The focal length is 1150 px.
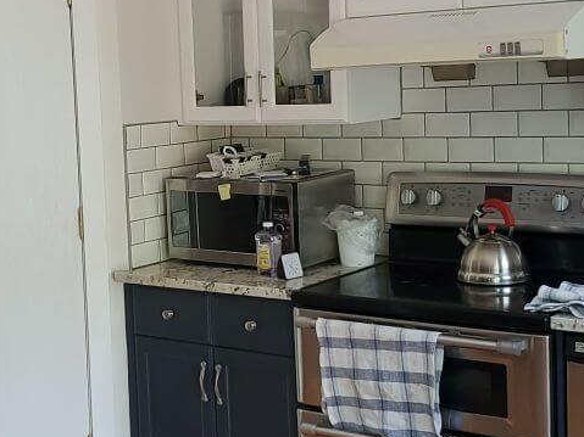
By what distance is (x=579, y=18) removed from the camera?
3.08 m

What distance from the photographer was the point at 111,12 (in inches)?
147

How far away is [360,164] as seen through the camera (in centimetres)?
397

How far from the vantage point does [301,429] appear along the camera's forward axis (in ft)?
11.1

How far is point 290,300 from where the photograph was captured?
3407 millimetres

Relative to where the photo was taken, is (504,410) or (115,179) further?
(115,179)

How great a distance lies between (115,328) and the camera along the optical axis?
383 cm

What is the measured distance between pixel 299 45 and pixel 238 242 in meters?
0.68

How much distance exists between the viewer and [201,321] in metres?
3.63

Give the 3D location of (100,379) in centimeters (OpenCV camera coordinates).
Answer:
(-64, 53, 382)

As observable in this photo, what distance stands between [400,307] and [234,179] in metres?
0.88

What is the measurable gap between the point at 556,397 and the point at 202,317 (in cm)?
114

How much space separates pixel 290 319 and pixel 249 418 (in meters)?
0.36

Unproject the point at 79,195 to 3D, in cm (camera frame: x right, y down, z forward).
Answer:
(-70, -8, 375)

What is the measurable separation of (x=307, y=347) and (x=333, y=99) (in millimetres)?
774

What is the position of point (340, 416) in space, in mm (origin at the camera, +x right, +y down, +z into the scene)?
(133, 554, 3272)

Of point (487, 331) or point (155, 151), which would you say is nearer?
point (487, 331)

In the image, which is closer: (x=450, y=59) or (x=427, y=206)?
(x=450, y=59)

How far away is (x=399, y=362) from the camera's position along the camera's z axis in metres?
3.15

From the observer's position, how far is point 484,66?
12.0ft

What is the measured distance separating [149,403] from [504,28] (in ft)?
5.51
